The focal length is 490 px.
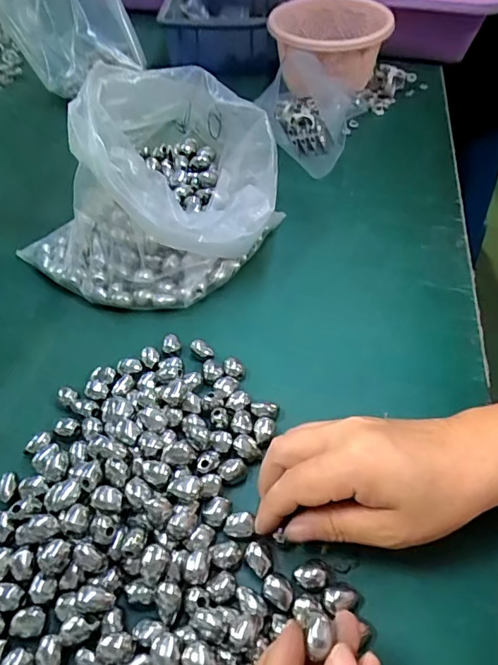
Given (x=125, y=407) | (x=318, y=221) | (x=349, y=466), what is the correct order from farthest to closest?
(x=318, y=221)
(x=125, y=407)
(x=349, y=466)

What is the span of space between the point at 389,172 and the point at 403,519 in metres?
0.429

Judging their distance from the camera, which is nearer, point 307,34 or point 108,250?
point 108,250

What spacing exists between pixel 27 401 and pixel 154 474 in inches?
5.02

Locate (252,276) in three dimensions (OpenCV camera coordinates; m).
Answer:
(0.003, -0.050, 0.435)

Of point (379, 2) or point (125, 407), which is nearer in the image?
point (125, 407)

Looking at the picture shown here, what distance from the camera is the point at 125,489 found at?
297 mm

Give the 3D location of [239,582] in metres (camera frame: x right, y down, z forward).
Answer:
(-0.005, 0.143, 0.280)

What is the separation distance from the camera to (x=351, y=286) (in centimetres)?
43.4

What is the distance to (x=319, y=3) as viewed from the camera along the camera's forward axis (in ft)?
2.063

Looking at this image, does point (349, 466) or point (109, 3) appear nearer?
point (349, 466)

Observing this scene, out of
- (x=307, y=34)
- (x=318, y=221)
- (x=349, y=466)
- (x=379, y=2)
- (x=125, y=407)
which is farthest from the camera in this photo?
(x=307, y=34)

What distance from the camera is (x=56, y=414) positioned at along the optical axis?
1.146 ft

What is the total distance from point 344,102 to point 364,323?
0.317 meters

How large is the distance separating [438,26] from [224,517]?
0.667 meters

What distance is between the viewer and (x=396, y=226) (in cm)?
48.0

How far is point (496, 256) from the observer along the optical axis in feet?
4.862

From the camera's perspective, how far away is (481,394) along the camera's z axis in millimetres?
358

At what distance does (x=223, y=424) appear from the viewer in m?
0.333

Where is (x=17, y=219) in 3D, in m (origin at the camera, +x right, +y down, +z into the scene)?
(-0.239, -0.116, 0.508)

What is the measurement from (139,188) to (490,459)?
11.75 inches

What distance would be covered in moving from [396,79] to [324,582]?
2.044ft

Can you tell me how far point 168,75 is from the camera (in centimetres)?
41.2
